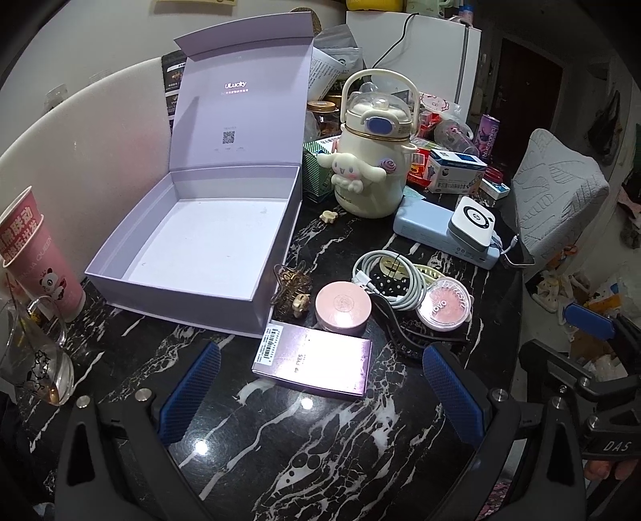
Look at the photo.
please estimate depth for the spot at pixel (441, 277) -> Approximately 9.5 inches
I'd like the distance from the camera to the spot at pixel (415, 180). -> Approximately 15.4 inches
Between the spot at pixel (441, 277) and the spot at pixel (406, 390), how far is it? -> Approximately 4.9 inches
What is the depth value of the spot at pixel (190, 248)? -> Approximately 11.3 inches
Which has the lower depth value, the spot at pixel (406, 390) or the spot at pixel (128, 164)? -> The spot at pixel (406, 390)
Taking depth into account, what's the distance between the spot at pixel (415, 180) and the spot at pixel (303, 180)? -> Approximately 7.8 inches
